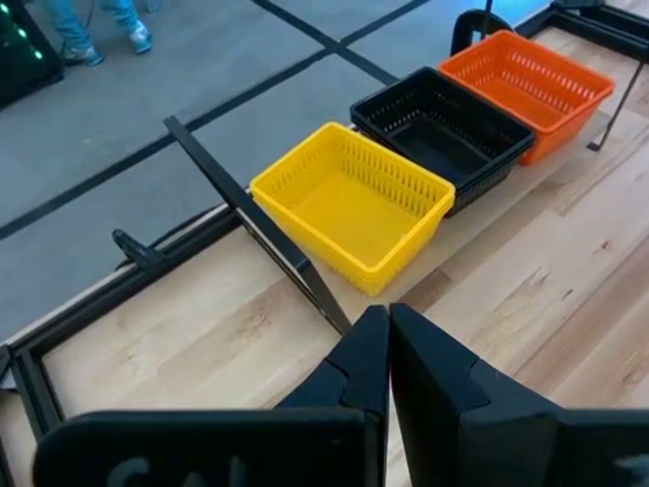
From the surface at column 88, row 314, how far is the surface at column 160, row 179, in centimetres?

Roughly 149.1 centimetres.

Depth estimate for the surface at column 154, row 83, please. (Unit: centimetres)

Approximately 228.0 centimetres.

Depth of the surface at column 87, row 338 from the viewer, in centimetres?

Somewhere near 46.9 centimetres.

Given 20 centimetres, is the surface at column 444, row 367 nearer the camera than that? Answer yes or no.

yes

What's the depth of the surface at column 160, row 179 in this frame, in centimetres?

It's 186.1 centimetres away.

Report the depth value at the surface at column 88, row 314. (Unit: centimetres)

It's 47.6 centimetres away.

